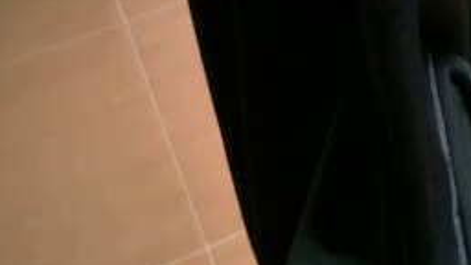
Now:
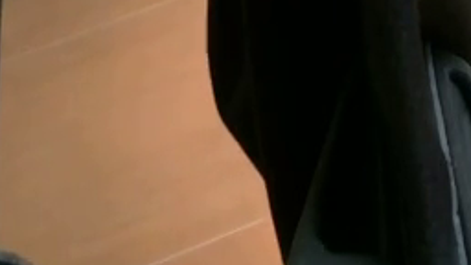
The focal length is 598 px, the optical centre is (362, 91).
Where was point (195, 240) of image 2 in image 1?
out of view
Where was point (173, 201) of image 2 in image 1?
[90, 244]
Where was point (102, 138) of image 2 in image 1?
[10, 182]
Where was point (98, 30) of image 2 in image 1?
[4, 68]
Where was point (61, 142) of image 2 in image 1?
out of view
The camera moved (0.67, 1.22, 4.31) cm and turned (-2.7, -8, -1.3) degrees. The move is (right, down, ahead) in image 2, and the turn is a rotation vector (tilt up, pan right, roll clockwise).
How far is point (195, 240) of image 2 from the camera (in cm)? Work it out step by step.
In image 1: out of view, so can't triangulate
Estimated depth ≈ 120.5 cm
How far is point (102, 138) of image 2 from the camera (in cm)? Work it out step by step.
In image 1: (10, 182)
Lens distortion: too large to triangulate
Estimated depth ≈ 139.9 cm
